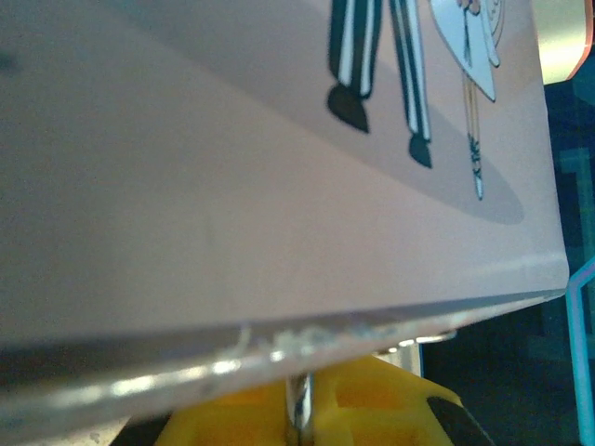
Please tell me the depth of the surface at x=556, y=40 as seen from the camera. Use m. 0.325
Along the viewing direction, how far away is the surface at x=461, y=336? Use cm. 57.6
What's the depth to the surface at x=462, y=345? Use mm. 575
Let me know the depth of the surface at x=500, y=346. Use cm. 55.0
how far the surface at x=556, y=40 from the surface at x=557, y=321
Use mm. 389
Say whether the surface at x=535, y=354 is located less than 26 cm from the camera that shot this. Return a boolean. false
